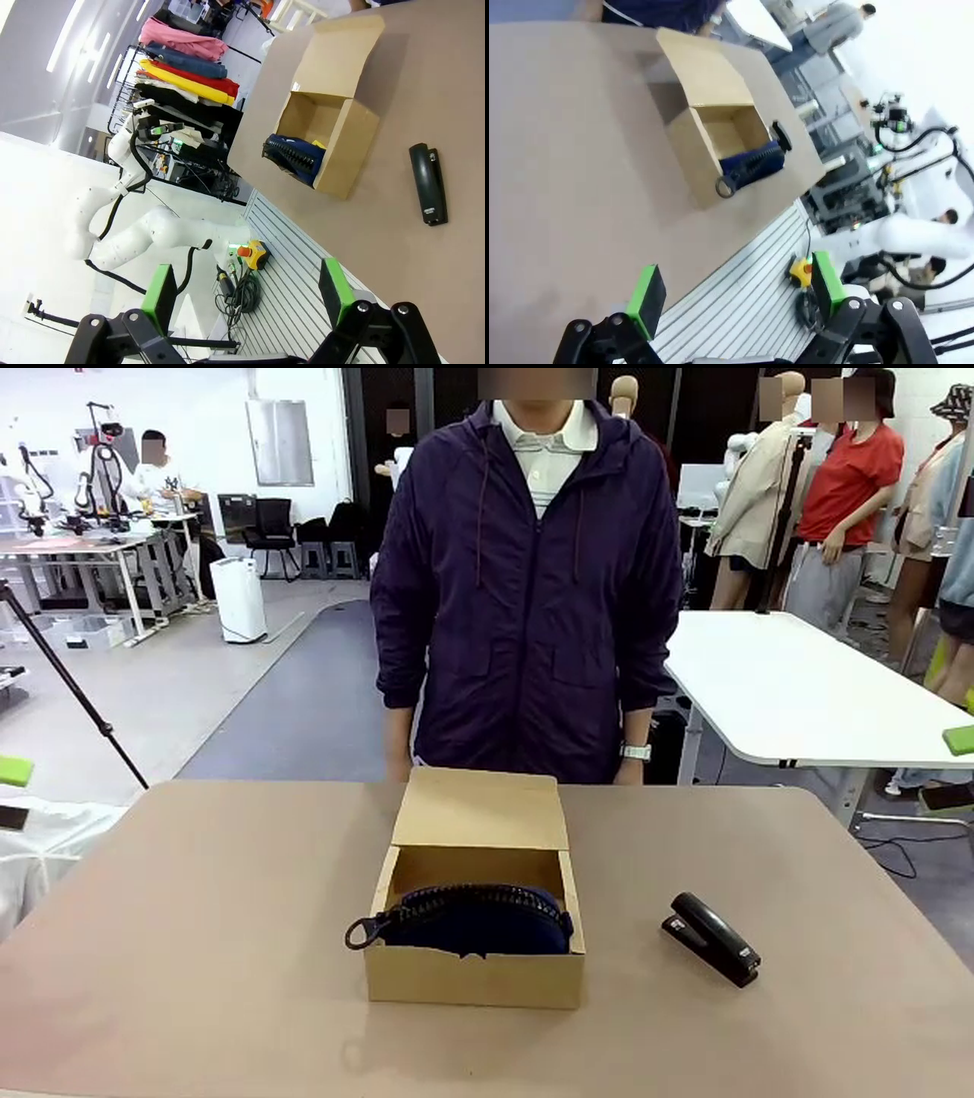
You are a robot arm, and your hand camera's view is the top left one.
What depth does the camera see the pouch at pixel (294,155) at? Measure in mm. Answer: 518 mm
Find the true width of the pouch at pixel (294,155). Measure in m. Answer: 0.071 m
